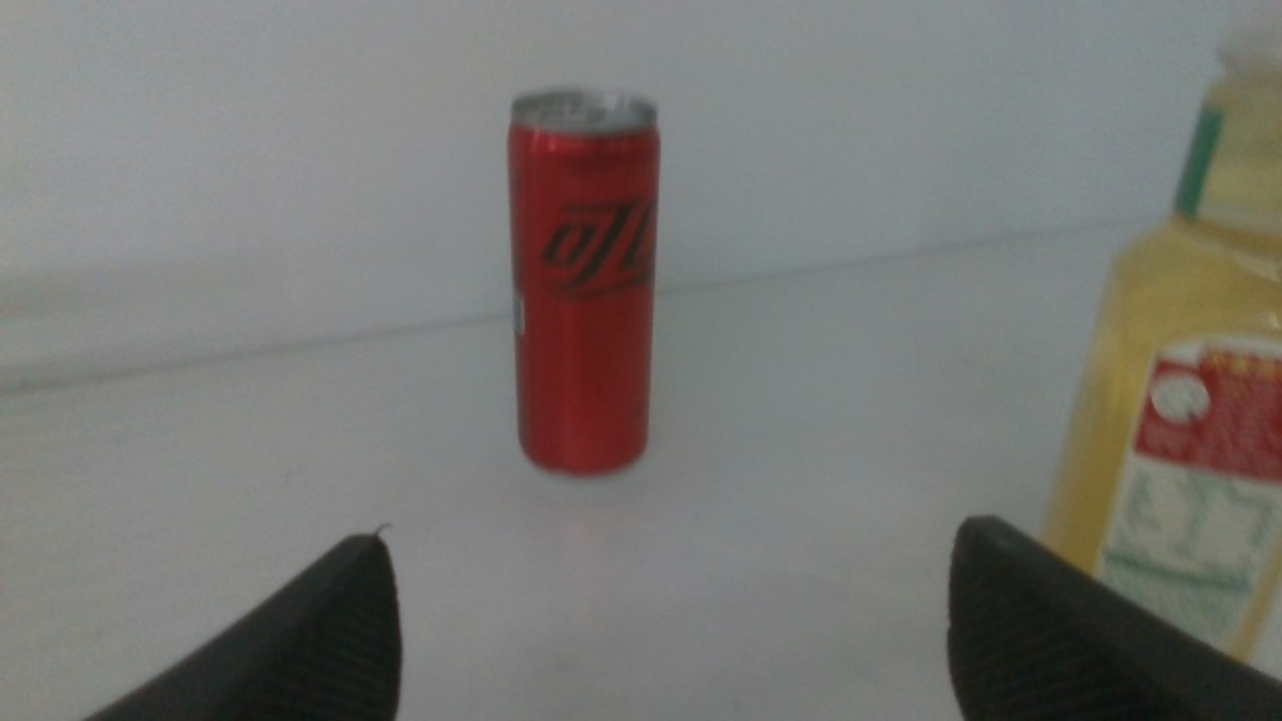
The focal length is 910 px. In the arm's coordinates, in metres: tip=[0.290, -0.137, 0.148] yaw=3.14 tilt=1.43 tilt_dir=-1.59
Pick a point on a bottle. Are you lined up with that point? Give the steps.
Bottle: at (1164, 519)
Going straight down, the gripper lands: below the image
Offset right in the image ~ 0.138 m
Offset up in the image ~ 0.099 m
Image right, in the arm's axes = (cos(yaw), sin(yaw)) = (cos(3.14), sin(3.14)) = (-1.000, 0.002)
Image up, in the arm's axes = (-sin(yaw), cos(yaw)) = (-0.002, -1.000)
Move = offset right * image right + offset up * image up = 0.138 * (-1.000, 0.002) + 0.099 * (-0.002, -1.000) = (-0.138, -0.099) m
Goal = tip + move = (0.290, -0.137) + (-0.138, -0.099) = (0.152, -0.236) m
Length of the move = sqrt((-0.138)**2 + (-0.099)**2) = 0.170 m
Lined up (within 0.02 m)? 0.170 >= 0.02, so no
